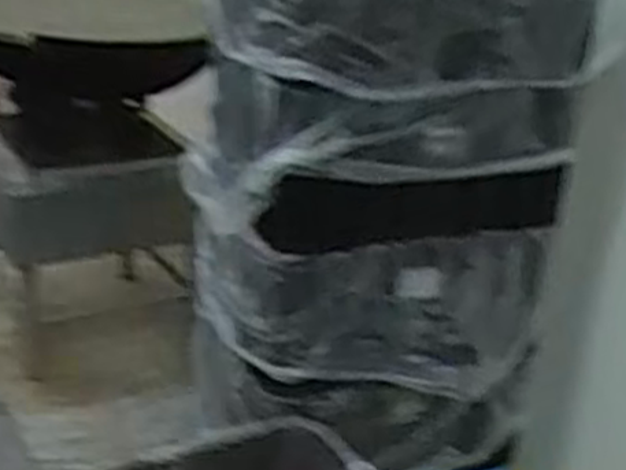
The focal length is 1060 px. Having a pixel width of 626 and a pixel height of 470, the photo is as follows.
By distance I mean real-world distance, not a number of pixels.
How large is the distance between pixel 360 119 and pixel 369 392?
0.443 meters

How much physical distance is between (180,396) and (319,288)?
1.096 m

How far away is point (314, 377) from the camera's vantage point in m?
1.636

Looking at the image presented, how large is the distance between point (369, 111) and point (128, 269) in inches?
54.04

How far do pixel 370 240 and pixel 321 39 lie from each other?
30.5 cm

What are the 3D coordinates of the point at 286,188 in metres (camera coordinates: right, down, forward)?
(-0.037, -0.067, 1.543)

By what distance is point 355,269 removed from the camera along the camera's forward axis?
164.0 centimetres

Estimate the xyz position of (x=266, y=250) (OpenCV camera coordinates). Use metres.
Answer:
(-0.071, 0.024, 1.641)

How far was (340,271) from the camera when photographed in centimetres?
163.6

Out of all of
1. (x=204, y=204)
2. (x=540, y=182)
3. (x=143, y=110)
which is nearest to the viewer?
(x=540, y=182)

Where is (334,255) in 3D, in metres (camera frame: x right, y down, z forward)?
(0.034, 0.032, 1.625)

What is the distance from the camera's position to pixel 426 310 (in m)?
1.642

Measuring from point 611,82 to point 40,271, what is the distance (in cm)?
151.0

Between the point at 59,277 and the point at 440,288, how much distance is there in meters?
1.283

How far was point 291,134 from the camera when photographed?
1.446m

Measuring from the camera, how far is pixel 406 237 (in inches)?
63.66

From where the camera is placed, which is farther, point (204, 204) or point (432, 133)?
point (204, 204)

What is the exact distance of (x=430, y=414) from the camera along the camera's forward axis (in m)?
1.708

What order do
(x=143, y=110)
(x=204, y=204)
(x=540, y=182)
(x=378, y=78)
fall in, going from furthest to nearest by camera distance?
(x=143, y=110), (x=204, y=204), (x=540, y=182), (x=378, y=78)

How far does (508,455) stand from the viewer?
5.915 feet

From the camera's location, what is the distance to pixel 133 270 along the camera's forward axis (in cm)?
273.3

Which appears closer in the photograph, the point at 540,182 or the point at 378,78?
the point at 378,78

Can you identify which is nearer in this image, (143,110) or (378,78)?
(378,78)
